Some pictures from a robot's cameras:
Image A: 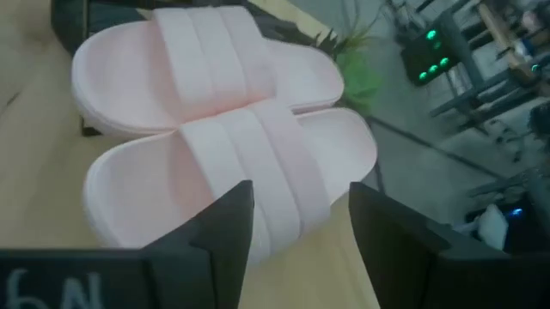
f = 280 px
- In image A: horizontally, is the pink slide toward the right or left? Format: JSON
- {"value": "left"}
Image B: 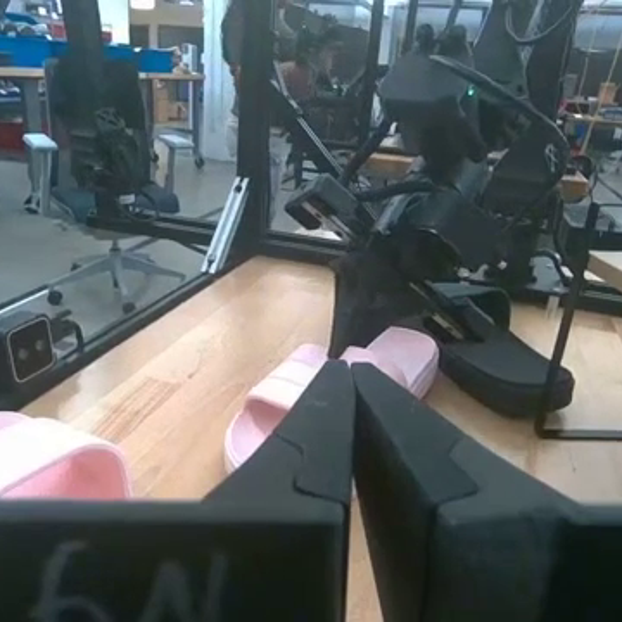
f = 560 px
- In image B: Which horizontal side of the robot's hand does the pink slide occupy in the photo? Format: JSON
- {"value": "left"}
